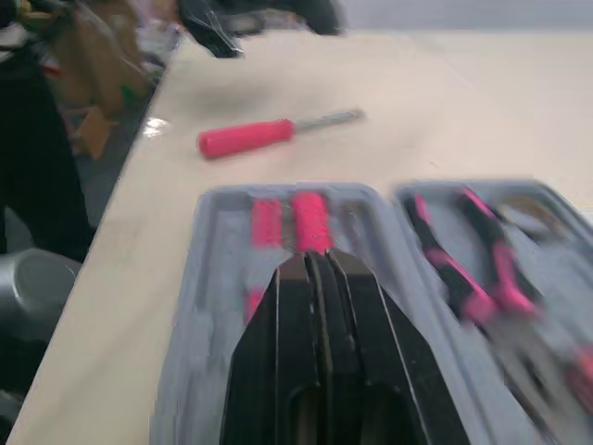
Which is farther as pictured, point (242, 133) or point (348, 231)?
point (242, 133)

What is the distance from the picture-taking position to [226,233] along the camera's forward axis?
233mm

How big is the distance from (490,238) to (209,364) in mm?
172

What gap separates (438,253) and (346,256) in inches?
5.58

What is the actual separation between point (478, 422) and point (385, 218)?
11.8cm

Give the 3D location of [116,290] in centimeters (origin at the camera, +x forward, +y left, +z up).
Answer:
(20.6, 10.3, -3.8)

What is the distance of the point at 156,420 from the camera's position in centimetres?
14.2

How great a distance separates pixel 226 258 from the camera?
21.6 cm

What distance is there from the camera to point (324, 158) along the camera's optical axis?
31.4 cm

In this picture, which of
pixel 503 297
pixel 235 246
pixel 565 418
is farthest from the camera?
pixel 235 246

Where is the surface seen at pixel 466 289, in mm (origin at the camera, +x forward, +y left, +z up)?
(188, -87, -34)

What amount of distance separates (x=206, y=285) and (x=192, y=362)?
0.04 m

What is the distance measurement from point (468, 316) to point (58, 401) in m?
0.19

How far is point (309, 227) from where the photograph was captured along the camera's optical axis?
0.722 ft

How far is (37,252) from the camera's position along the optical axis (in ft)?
1.17

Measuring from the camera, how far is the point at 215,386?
0.515 ft

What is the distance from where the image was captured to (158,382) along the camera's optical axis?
16.6 cm

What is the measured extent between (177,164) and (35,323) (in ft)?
0.62

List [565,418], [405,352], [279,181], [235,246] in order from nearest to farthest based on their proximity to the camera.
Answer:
[405,352] → [565,418] → [235,246] → [279,181]

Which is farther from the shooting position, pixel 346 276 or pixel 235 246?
pixel 235 246

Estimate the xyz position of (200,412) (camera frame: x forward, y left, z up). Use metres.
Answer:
(0.149, 0.040, -0.078)

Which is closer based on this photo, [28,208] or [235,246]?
[235,246]

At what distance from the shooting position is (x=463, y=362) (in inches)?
6.41
